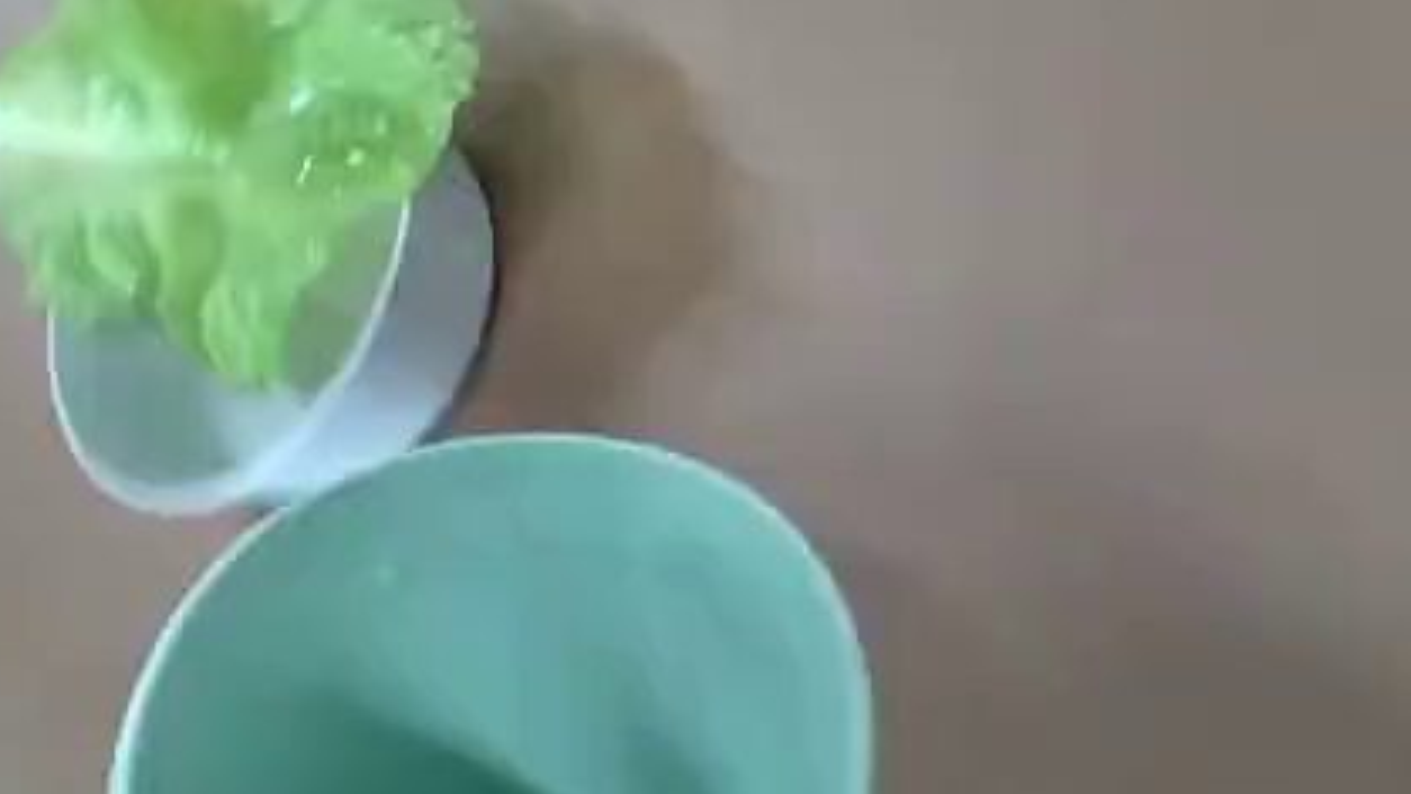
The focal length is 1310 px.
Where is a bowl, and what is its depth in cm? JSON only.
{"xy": [177, 440], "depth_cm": 31.3}
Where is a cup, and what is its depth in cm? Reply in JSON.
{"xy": [491, 772], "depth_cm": 15.9}
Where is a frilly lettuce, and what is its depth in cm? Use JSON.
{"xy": [244, 79], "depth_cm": 29.7}
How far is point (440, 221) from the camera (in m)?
0.280
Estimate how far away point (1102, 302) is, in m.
0.235
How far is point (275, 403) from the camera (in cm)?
32.0
